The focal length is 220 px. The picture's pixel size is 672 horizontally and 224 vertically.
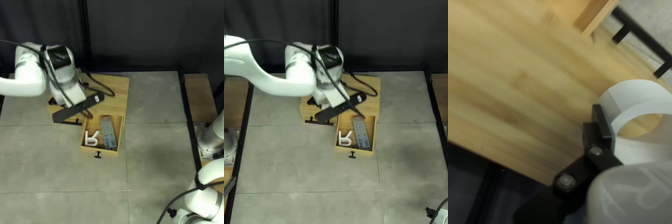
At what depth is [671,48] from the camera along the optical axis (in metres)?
0.353

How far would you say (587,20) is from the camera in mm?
204

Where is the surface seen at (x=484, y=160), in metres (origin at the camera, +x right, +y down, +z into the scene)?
(-0.172, 0.112, 0.524)

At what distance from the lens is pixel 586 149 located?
0.113 meters

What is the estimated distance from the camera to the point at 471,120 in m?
0.247

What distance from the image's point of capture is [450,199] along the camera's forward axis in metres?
0.438

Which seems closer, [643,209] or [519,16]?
[643,209]

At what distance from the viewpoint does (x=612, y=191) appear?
72 millimetres

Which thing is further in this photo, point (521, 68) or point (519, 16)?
point (521, 68)

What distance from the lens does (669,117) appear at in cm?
17.9

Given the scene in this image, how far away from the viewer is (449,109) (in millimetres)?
239

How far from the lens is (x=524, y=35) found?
0.191m

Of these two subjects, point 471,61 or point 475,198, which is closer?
point 471,61

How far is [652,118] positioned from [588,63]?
0.319ft

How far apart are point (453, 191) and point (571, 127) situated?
330 millimetres

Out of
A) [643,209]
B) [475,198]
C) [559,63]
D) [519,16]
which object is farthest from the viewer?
[475,198]

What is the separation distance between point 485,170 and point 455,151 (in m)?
0.077

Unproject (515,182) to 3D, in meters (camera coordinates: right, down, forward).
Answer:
(-0.105, 0.166, 0.535)

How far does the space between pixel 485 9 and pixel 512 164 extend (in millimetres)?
183

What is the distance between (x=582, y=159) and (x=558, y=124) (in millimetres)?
138

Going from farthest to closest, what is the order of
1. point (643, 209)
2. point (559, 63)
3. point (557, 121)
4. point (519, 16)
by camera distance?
point (557, 121) → point (559, 63) → point (519, 16) → point (643, 209)

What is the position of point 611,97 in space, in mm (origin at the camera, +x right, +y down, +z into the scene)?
(38, -11, 165)

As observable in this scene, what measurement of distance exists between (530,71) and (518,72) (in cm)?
1.1
